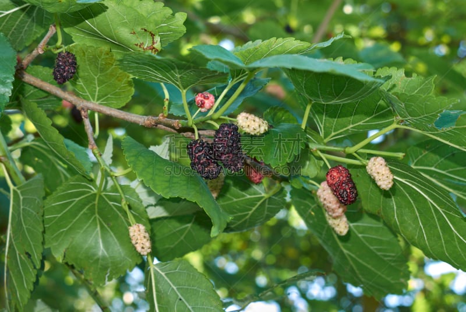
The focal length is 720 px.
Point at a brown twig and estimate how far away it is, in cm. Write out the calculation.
Location: (99, 107)
Edges: (17, 74), (180, 127)
Size in the image = sqrt((180 - 17)**2 + (127 - 74)**2) = 171 px
Real size ~ 8.0 cm
Depth = focal length * real size / size in the image = 720 * 8.0 / 171 = 33.7 cm
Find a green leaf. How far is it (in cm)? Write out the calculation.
Location: (358, 248)
Edges: (290, 192), (405, 287)
Size in the image = sqrt((405 - 290)**2 + (287 - 192)**2) = 149 px
Real size ~ 8.3 cm
Depth = focal length * real size / size in the image = 720 * 8.3 / 149 = 40.1 cm
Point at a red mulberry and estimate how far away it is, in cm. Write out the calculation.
Location: (228, 147)
Edges: (223, 123), (233, 171)
Size in the image = sqrt((233 - 223)**2 + (171 - 123)**2) = 49 px
Real size ~ 2.1 cm
Depth = focal length * real size / size in the image = 720 * 2.1 / 49 = 30.9 cm
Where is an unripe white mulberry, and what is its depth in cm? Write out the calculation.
Location: (330, 200)
Edges: (320, 183), (340, 216)
Size in the image = sqrt((340 - 320)**2 + (216 - 183)**2) = 39 px
Real size ~ 1.9 cm
Depth = focal length * real size / size in the image = 720 * 1.9 / 39 = 35.1 cm
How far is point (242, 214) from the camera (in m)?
0.373
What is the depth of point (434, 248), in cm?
33.0
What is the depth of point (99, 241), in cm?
34.6
